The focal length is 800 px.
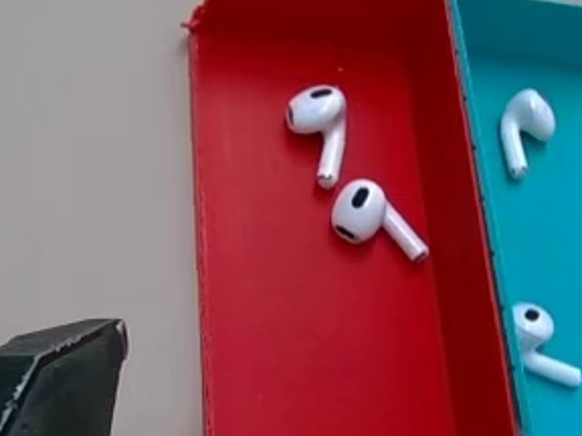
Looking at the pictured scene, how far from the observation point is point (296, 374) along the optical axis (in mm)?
213

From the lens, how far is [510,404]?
0.192 metres

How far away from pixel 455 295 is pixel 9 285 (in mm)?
120

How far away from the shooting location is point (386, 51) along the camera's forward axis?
26.4cm

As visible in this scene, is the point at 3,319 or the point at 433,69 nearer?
the point at 3,319

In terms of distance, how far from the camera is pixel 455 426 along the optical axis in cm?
21.2

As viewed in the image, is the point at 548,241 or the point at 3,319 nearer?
the point at 3,319

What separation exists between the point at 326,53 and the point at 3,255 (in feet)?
0.385

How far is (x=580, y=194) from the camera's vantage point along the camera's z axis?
0.265 m

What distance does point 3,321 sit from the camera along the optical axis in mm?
203

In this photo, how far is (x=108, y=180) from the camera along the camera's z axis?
231 mm

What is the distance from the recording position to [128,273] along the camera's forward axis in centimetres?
21.9

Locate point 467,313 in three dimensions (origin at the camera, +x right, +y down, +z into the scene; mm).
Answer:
(48, 26, 215)

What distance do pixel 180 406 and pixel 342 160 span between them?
0.293ft

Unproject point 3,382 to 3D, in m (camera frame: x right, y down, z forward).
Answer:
(-0.026, 0.015, 0.072)

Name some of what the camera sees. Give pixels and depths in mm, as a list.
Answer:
- earbuds (370, 212): 225 mm

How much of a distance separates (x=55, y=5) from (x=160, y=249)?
0.087 meters
